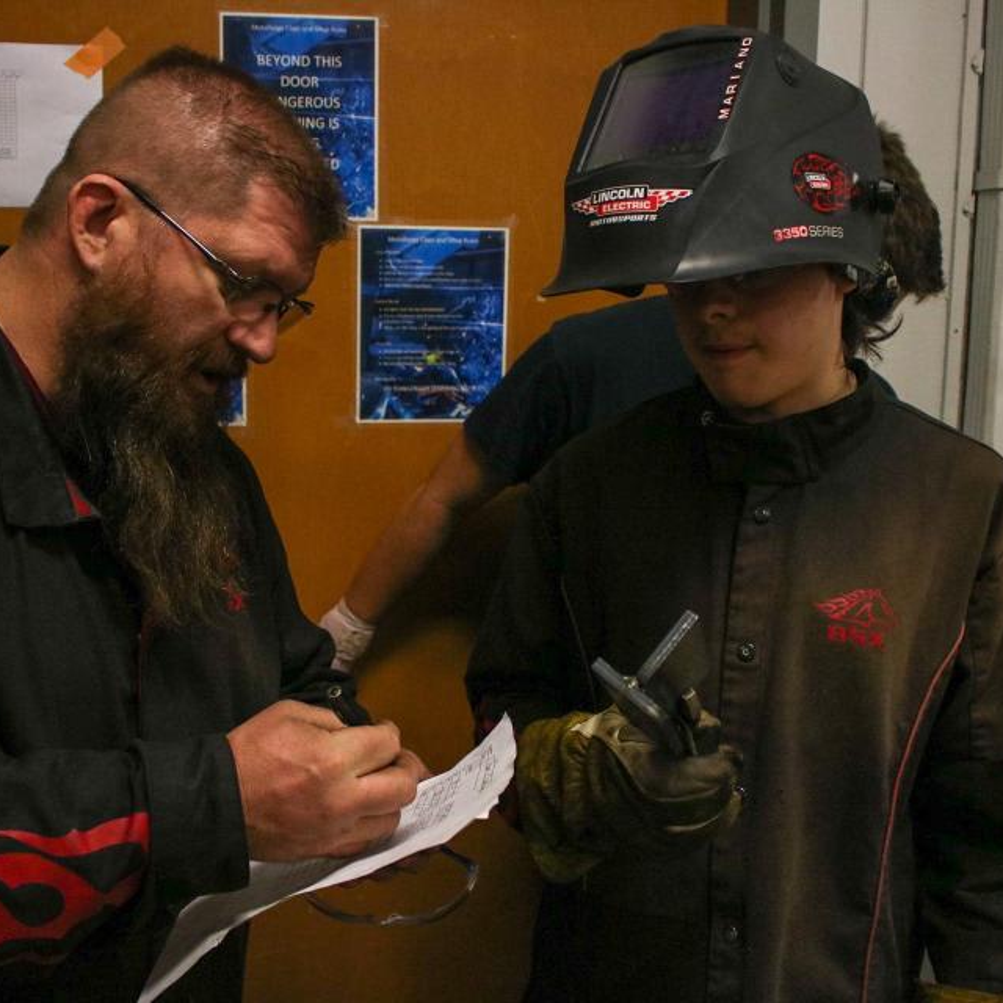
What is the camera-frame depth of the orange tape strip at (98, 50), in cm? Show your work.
Edge pixels: (76, 73), (117, 34)
Real size parallel to the image plane: about 10.2 cm
Size in the image = sqrt((117 - 76)^2 + (73 - 34)^2) = 57 px
Focal length: about 1030 px
Distance = focal length * real size / size in the image = 1030 * 10.2 / 57 = 184.3 cm
